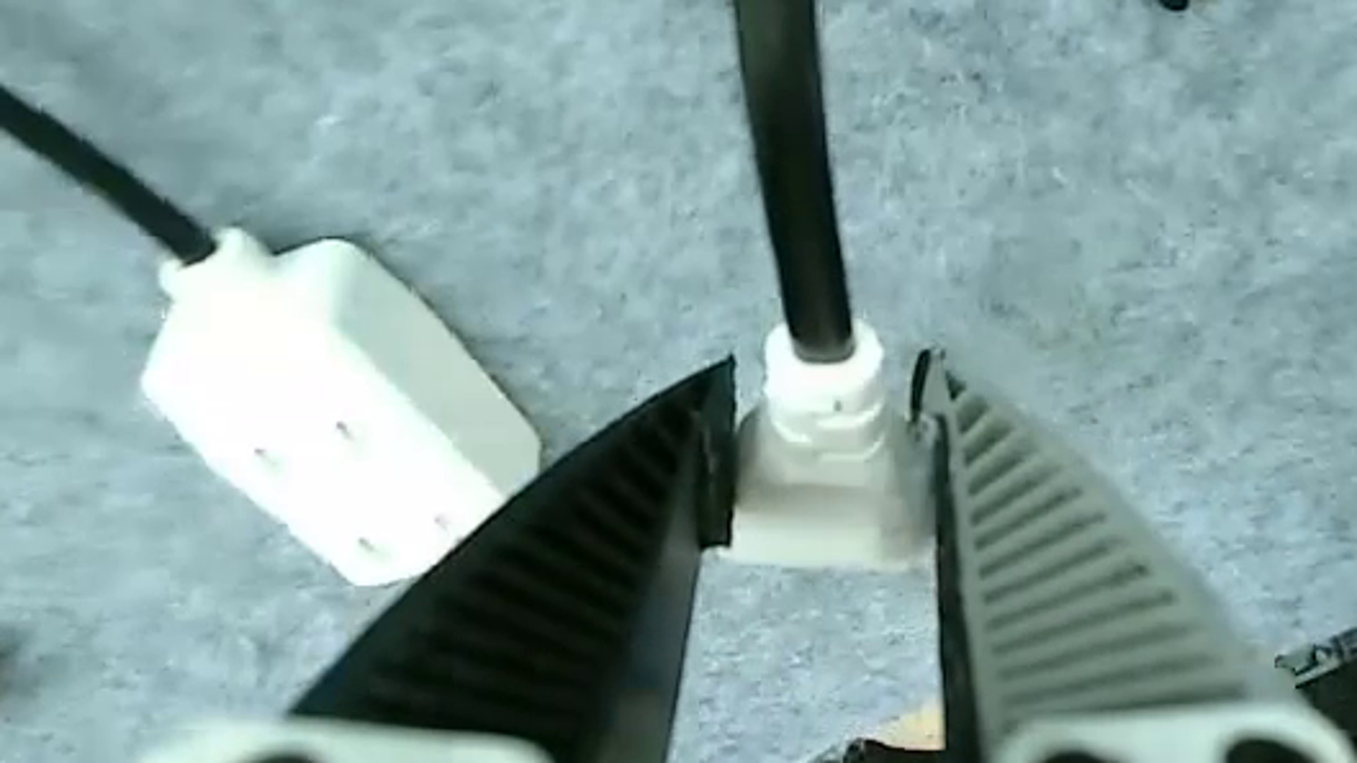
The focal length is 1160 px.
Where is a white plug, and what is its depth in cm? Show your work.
Pixel: (304, 371)
Edges: (236, 483), (420, 300)
Span in pixels = sqrt((420 - 236)^2 + (483 - 300)^2) = 260 px
Physical span: about 3.3 cm
Distance from the camera = focal length * physical span / span in pixels = 1160 * 3.3 / 260 = 14.7 cm
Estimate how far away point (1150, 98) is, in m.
0.142
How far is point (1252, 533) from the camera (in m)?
0.211
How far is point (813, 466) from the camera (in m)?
0.125
